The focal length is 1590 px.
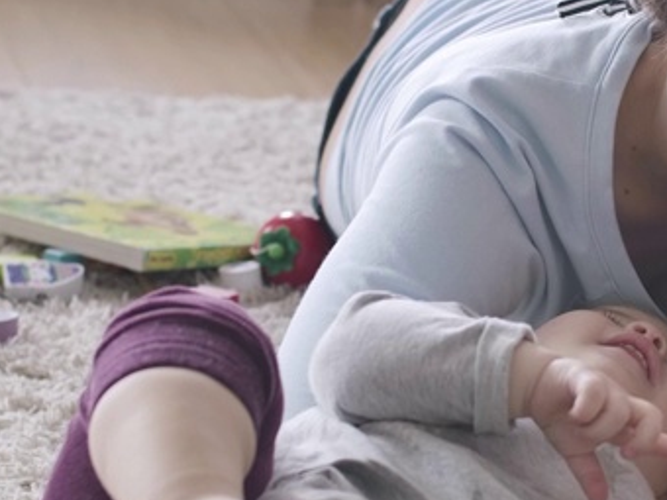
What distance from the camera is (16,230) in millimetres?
1644

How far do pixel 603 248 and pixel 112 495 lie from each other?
1.63 feet

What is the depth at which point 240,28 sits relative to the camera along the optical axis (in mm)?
2717

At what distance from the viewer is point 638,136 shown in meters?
1.16

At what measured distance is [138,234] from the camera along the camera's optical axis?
1.61 meters

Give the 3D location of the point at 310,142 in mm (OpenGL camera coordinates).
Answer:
(-30, 143, -2119)

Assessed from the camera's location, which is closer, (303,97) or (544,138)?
(544,138)

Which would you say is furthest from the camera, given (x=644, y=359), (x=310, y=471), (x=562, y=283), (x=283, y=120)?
(x=283, y=120)

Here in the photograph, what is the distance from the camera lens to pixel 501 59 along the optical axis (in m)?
1.18

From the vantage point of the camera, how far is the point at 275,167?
2010mm

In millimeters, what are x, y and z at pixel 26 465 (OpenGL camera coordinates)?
(-224, -158, -1182)

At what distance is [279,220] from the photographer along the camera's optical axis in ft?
5.37

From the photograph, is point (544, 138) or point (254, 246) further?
point (254, 246)

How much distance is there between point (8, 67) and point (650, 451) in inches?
67.9

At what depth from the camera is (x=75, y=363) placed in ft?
4.52

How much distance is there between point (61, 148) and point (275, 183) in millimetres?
270

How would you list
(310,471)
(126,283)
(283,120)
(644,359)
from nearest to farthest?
(310,471), (644,359), (126,283), (283,120)

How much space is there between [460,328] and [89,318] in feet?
2.28

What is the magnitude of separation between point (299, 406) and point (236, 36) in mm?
1714

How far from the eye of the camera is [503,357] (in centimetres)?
82

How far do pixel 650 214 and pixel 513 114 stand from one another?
0.13m

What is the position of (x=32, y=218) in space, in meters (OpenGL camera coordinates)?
(-0.30, 0.03, -1.63)

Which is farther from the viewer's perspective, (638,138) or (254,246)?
(254,246)
